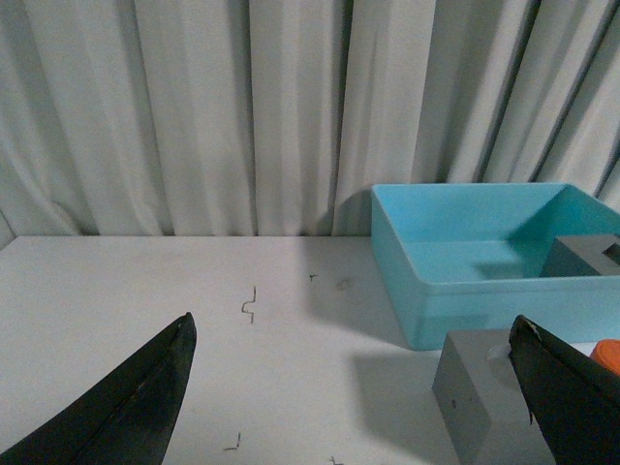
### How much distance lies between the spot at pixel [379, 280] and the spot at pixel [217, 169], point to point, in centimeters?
~27.9cm

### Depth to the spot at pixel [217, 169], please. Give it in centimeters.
~55.7cm

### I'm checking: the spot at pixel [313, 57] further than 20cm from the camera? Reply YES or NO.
YES

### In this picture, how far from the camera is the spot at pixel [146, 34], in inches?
~17.7in

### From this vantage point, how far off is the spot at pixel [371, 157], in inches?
~21.4in

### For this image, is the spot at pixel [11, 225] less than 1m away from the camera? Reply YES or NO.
YES

